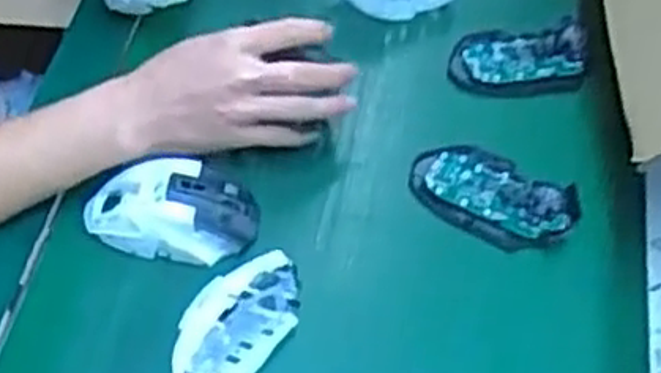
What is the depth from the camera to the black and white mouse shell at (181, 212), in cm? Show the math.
Edge pixels: (86, 203), (259, 226)
Actual span parallel to the image plane: about 11.7 cm
Span in pixels = sqrt((259 - 86)^2 + (226 - 203)^2) = 175 px
Focal length: about 1020 px
Distance = focal length * actual span / span in pixels = 1020 * 11.7 / 175 = 68.2 cm
